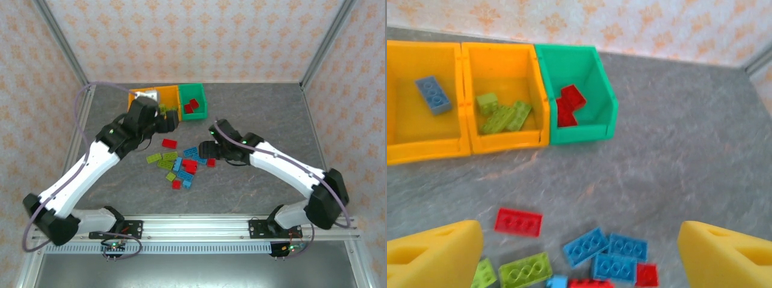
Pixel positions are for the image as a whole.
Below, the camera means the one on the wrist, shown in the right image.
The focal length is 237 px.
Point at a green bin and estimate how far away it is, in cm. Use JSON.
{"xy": [582, 132], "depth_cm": 41.1}
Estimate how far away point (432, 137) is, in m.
0.378
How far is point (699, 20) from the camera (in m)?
0.569
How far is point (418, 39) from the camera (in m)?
0.457
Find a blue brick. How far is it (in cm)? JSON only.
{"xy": [433, 95], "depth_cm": 39.1}
